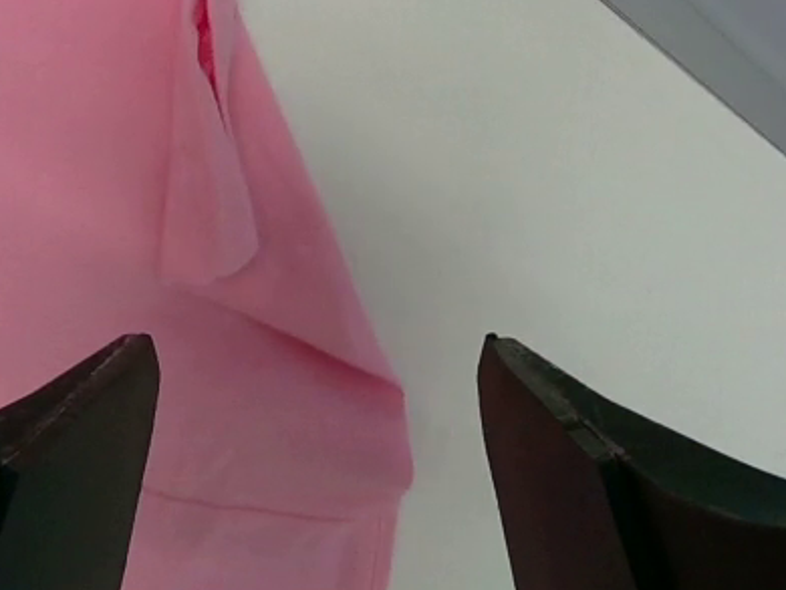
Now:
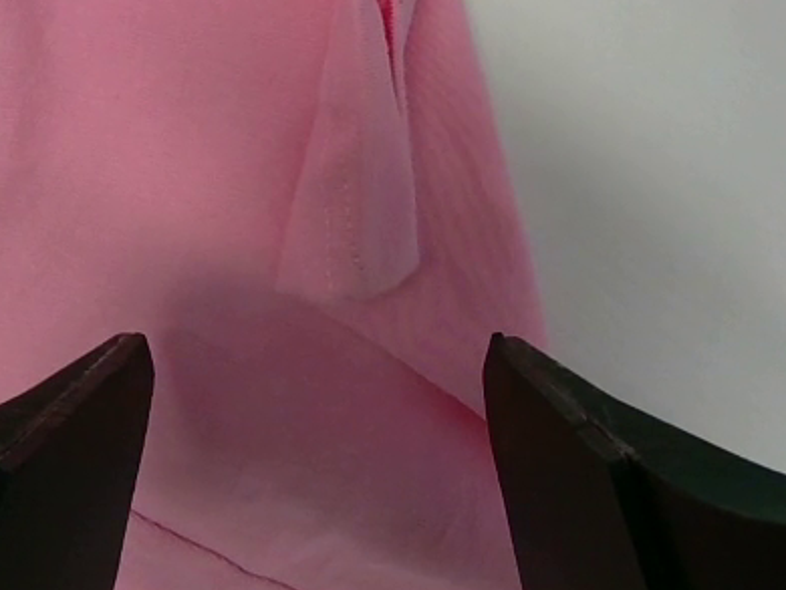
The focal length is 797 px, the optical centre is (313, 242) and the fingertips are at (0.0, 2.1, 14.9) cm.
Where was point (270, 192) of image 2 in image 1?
[146, 213]
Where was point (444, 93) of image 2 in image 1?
[258, 132]
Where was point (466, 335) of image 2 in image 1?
[300, 294]
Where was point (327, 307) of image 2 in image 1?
[197, 287]
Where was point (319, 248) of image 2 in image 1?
[189, 247]
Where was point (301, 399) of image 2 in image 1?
[189, 358]
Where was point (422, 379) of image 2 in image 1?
[274, 330]
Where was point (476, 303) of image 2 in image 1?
[303, 272]
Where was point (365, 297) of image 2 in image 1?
[224, 276]
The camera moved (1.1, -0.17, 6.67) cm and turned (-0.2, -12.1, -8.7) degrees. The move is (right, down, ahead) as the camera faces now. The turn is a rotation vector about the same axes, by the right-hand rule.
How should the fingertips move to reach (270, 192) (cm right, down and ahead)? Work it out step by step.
Match in image 1: (146, 213)
Lens distortion: small
With the camera's turn undone = (146, 213) rotated by (0.2, 12.1, 8.7) degrees = (322, 199)
Parallax in x = 322 − 270 = 52 px
Pixels from centre = 322 − 313 = 9 px
Depth = (focal length × move right − pixels from centre × move ahead) ÷ parallax = (797 × 1.1 − 9 × 6.67) ÷ 52 = (876.7 − 60.03) ÷ 52 = 816.67 ÷ 52 = 15.7 cm
Right of the camera = (x − centre x) × depth ÷ focal length = (270 − 313) × 15.7 ÷ 797 = -0.8 cm
Down from the camera = (y − centre y) × depth ÷ focal length = (192 − 242) × 15.7 ÷ 797 = -1.0 cm
From the fingertips = (right, down, depth) − fingertips = (-0.8, -1.0, 15.7) − (0.0, 2.1, 14.9) = (-0.8, -3.1, 0.8) cm
Is that point where the fingertips would close? no
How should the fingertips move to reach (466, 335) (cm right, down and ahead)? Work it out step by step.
Match in image 1: (300, 294)
Lens distortion: small
With the camera's turn undone = (300, 294) rotated by (0.2, 12.1, 8.7) degrees = (462, 302)
Parallax in y = 302 − 335 = -33 px
Pixels from centre = 302 − 242 = 60 px
Depth = (focal length × move down − pixels from centre × move ahead) ÷ parallax = (797 × (-0.17) − 60 × 6.67) ÷ (-33) = (-135.49 − 400.2) ÷ (-33) = -535.69 ÷ (-33) = 16.2 cm
Right of the camera = (x − centre x) × depth ÷ focal length = (466 − 313) × 16.2 ÷ 797 = 3.1 cm
Down from the camera = (y − centre y) × depth ÷ focal length = (335 − 242) × 16.2 ÷ 797 = 1.9 cm
From the fingertips = (right, down, depth) − fingertips = (3.1, 1.9, 16.2) − (0.0, 2.1, 14.9) = (3.1, -0.2, 1.3) cm
Is that point where the fingertips would close? maybe
